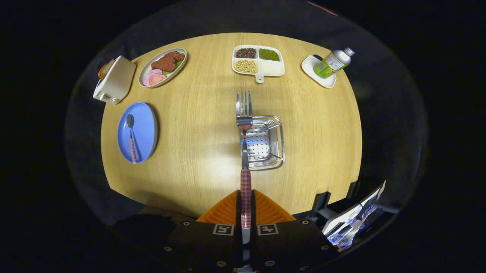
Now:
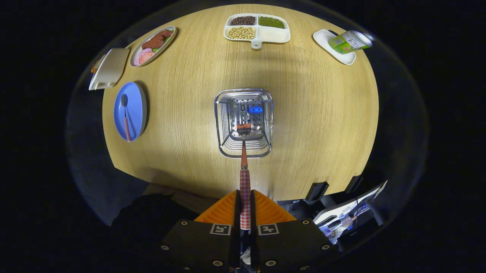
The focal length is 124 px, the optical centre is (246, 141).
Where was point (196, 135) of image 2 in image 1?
[209, 160]
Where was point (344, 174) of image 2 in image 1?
[342, 182]
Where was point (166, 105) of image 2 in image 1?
[178, 131]
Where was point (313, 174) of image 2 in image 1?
[314, 186]
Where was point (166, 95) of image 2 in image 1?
[179, 121]
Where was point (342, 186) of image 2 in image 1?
[343, 193]
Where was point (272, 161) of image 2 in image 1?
[278, 179]
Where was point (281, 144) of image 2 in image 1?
[285, 163]
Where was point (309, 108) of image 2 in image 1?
[303, 131]
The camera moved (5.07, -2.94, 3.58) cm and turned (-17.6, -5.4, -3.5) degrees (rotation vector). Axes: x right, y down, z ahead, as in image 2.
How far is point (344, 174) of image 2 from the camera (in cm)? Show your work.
In image 1: (342, 182)
Lens distortion: too large to triangulate
Depth by eye: about 29.2 cm
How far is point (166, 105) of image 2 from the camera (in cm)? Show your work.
In image 1: (178, 131)
Lens distortion: too large to triangulate
Depth by eye: about 25.0 cm
